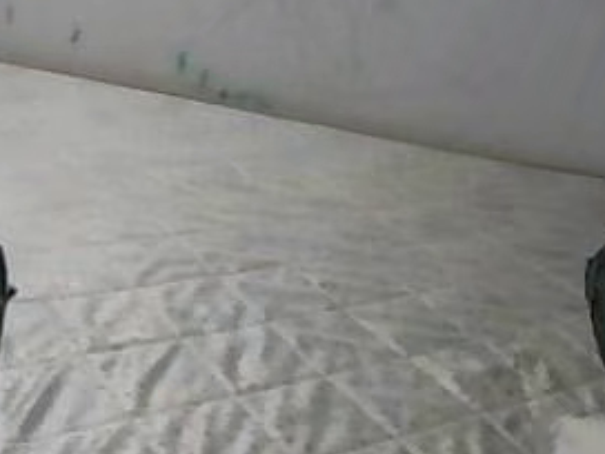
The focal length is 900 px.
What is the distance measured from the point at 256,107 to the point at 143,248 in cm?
52.1

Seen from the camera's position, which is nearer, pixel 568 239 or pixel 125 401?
pixel 125 401

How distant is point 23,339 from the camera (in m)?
0.772

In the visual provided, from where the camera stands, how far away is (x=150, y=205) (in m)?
1.048

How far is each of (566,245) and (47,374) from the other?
659 millimetres

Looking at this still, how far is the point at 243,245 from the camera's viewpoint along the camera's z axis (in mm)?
998

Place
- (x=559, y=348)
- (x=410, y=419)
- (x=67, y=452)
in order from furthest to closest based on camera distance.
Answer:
(x=559, y=348) > (x=410, y=419) > (x=67, y=452)

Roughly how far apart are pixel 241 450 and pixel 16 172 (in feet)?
1.770

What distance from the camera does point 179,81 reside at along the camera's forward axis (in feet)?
4.695

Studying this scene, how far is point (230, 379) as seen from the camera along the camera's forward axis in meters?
0.773

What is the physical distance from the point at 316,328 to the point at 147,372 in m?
0.183

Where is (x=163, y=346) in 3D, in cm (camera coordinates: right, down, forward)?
(-12.4, 10.5, 80.0)

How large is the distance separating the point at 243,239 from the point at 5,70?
631mm

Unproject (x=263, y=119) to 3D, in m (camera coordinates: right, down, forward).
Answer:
(-0.060, -0.164, 1.379)

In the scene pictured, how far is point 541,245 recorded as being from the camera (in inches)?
43.83

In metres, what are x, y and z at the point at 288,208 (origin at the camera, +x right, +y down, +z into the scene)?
(-0.019, -0.023, 1.100)

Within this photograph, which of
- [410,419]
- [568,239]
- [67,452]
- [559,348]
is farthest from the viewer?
[568,239]

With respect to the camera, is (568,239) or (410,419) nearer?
(410,419)

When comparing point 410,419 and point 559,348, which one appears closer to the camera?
point 410,419

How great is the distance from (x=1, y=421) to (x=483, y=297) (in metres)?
0.522

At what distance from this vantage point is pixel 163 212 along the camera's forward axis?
104.1cm

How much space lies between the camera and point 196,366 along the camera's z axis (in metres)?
0.781

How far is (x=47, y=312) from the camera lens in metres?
0.817
